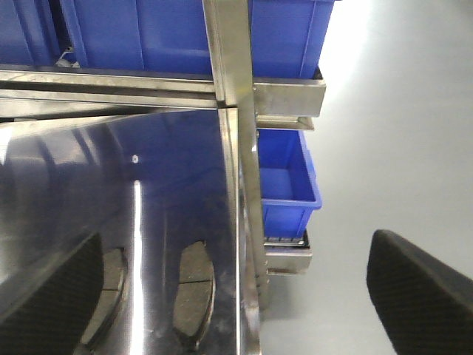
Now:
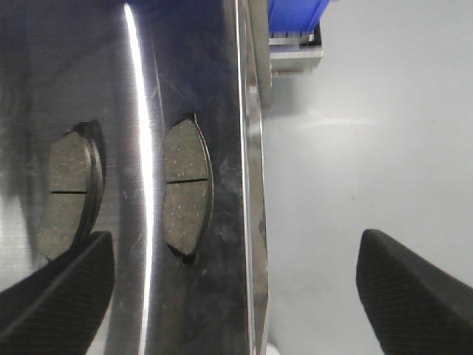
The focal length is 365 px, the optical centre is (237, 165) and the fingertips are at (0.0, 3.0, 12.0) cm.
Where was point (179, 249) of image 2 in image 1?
[184, 331]
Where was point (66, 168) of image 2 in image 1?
[105, 273]
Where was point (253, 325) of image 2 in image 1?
out of view
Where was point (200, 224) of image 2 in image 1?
[202, 314]
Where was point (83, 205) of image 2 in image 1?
[113, 298]
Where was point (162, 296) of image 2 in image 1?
out of view
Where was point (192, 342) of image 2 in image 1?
out of view
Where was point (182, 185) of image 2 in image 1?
[191, 285]
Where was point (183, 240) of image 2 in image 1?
[188, 324]
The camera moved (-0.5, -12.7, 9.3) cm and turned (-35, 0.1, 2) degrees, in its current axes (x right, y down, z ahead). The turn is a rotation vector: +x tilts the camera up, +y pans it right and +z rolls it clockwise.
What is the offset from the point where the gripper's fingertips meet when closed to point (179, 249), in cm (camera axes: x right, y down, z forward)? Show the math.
Same point in image 1: (184, 331)
Lens distortion: small
Corrected for the turn = (184, 331) rotated by (35, -0.1, -2) degrees = (189, 99)
Shift in y = 99 - 249 = -150 px
Pixels from centre = 99 - 165 = -66 px
Depth = (focal length * move down - pixels from centre * move ahead) / shift = (365 * (-12.7) - (-66) * 9.3) / (-150) = (-4635.5 - (-613.8)) / (-150) = -4021.7 / (-150) = 26.8 cm
Right of the camera = (x - centre x) * depth / focal length = (179 - 237) * 26.8 / 365 = -4.3 cm
Down from the camera = (y - centre y) * depth / focal length = (249 - 165) * 26.8 / 365 = 6.2 cm
Offset = (right, down, depth) - fingertips = (-4.3, 6.2, 26.8) - (0.0, 3.0, 12.0) = (-4.3, 3.2, 14.8) cm
Between the fingers? no
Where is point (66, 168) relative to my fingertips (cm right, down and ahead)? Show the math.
Same point in image 1: (105, 273)
Lens distortion: small
Corrected for the turn = (105, 273) rotated by (35, -0.1, -2) degrees = (103, 48)
Shift in y = 48 - 168 = -120 px
Pixels from centre = 48 - 165 = -117 px
Depth = (focal length * move down - pixels from centre * move ahead) / shift = (365 * (-12.7) - (-117) * 9.3) / (-120) = (-4635.5 - (-1088.1)) / (-120) = -3547.4 / (-120) = 29.6 cm
Right of the camera = (x - centre x) * depth / focal length = (66 - 237) * 29.6 / 365 = -13.9 cm
Down from the camera = (y - centre y) * depth / focal length = (168 - 165) * 29.6 / 365 = 0.2 cm
Offset = (right, down, depth) - fingertips = (-13.9, 0.2, 29.6) - (0.0, 3.0, 12.0) = (-13.9, -2.8, 17.6) cm
Between the fingers? no
